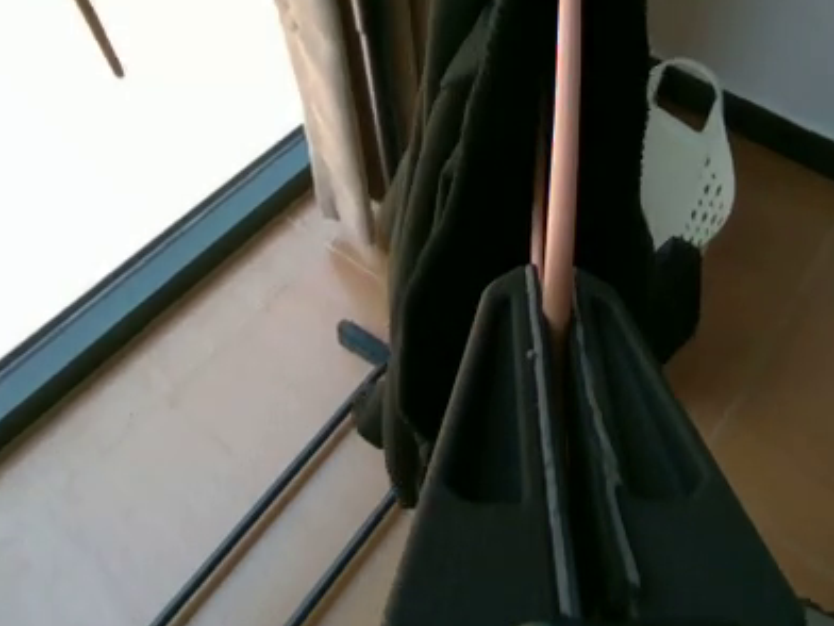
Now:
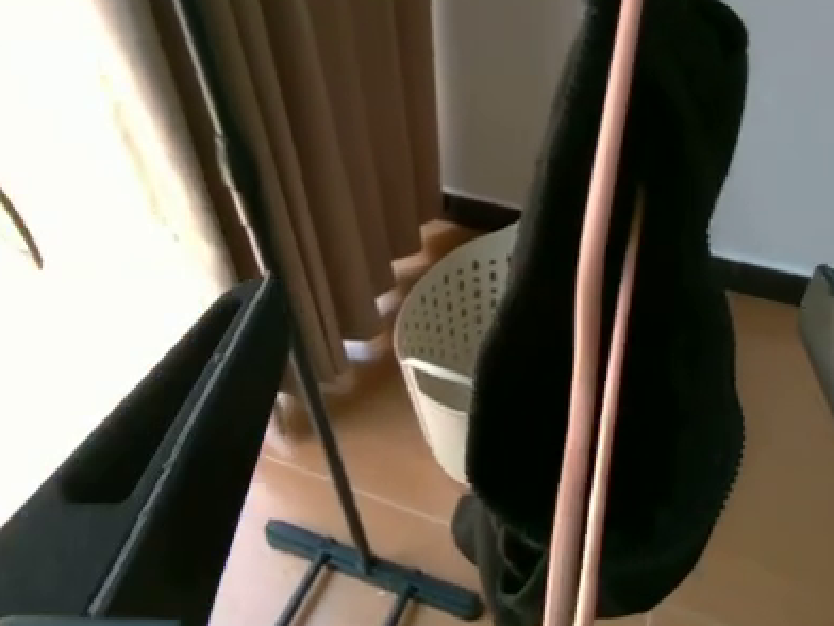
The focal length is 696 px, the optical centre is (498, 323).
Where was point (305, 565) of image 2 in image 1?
[368, 368]
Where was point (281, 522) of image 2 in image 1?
[353, 324]
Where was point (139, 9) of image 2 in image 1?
out of view
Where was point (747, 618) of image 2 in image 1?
[775, 520]
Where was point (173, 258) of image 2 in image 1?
[288, 43]
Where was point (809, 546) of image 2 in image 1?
out of view
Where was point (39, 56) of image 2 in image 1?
out of view
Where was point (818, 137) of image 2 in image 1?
out of view
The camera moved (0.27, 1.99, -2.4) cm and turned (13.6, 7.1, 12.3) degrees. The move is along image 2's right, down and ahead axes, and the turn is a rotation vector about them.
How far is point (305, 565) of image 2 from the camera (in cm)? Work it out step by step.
In image 1: (368, 368)
Lens distortion: small
Without the rotation = (368, 368) rotated by (-13.6, -7.1, -12.3) degrees = (300, 582)
Disparity in y = 582 - 565 = 17 px
Pixels from centre = 582 - 323 = 259 px
Depth = (focal length * move down - pixels from centre * move ahead) / disparity = (696 * 1.99 - 259 * (-2.4)) / 17 = (1385.04 - (-621.6)) / 17 = 2006.64 / 17 = 118.0 cm
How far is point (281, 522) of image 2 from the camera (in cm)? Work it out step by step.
In image 1: (353, 324)
Lens distortion: small
Without the rotation = (353, 324) rotated by (-13.6, -7.1, -12.3) degrees = (276, 538)
Disparity in y = 538 - 522 = 16 px
Pixels from centre = 538 - 323 = 215 px
Depth = (focal length * move down - pixels from centre * move ahead) / disparity = (696 * 1.99 - 215 * (-2.4)) / 16 = (1385.04 - (-516)) / 16 = 1901.04 / 16 = 118.8 cm
